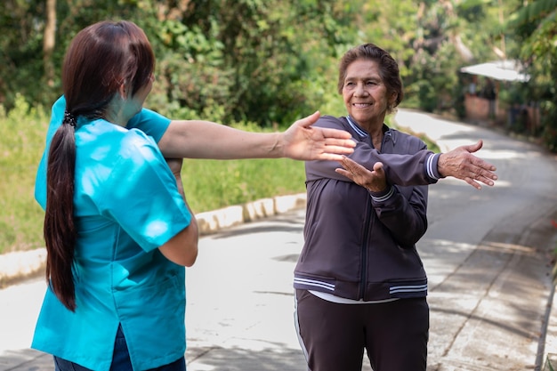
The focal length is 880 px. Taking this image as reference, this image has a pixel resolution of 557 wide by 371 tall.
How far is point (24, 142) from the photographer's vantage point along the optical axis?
44.6 feet

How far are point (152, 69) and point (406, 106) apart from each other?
49.0 meters

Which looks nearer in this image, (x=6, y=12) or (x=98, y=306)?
(x=98, y=306)

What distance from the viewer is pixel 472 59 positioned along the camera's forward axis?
157 ft

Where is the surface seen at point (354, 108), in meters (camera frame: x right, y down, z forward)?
(0.29, -0.30, 3.36)

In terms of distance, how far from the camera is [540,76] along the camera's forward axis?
2981 cm

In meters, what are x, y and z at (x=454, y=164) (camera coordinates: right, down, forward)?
(0.58, -0.07, 2.89)

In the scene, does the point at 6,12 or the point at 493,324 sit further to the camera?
the point at 6,12

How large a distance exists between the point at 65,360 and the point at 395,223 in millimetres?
1245

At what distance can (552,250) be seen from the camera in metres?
11.4

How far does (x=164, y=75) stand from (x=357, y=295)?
52.5 feet

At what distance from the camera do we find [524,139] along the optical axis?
33.5 m

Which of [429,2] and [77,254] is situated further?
[429,2]

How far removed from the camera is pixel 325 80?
21.0m

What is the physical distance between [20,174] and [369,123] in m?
9.76

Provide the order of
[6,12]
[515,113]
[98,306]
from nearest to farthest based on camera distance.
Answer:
[98,306], [6,12], [515,113]

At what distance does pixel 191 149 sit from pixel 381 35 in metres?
22.4

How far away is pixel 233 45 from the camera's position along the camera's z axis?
67.1 ft

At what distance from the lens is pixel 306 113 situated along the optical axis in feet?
67.2

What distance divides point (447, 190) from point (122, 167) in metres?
15.2

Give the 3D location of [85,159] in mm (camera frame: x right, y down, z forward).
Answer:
(-511, -68, 2336)

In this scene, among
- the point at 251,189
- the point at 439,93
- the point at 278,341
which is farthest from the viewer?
the point at 439,93

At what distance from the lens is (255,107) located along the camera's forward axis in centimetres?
2059
